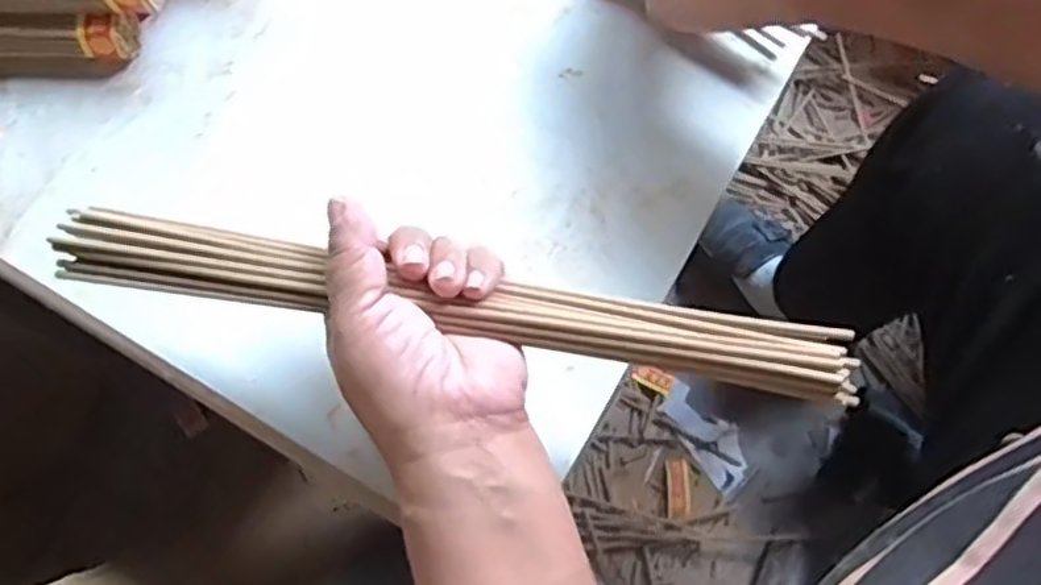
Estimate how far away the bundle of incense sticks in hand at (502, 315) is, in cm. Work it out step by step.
Edges: (50, 239), (853, 371)
Real size ~ 32.6 cm
Apparent size = sqrt((853 - 50)**2 + (371 - 239)**2) = 814 px
Focal length ~ 810 px
Depth = focal length * real size / apparent size = 810 * 32.6 / 814 = 32.4 cm
